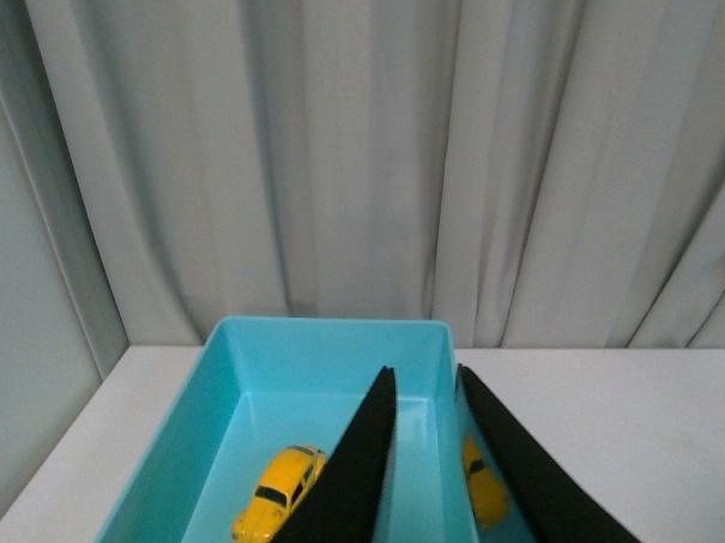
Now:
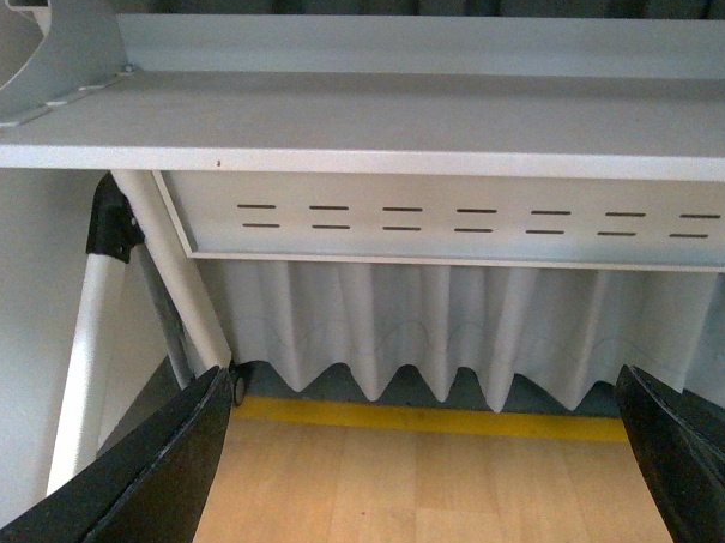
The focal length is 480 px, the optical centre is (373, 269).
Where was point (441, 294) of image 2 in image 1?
hidden
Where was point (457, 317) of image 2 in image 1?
hidden
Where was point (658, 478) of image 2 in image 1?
on the gripper
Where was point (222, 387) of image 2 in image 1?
on the gripper
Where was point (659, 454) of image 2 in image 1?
on the gripper
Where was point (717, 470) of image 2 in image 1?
on the gripper
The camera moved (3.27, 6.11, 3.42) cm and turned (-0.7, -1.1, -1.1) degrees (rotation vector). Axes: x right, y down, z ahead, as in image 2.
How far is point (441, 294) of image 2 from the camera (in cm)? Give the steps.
In image 1: hidden, so can't triangulate
Depth by eye ≈ 74.7 cm
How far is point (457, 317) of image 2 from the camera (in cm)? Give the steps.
In image 1: hidden, so can't triangulate
Depth by eye ≈ 77.4 cm
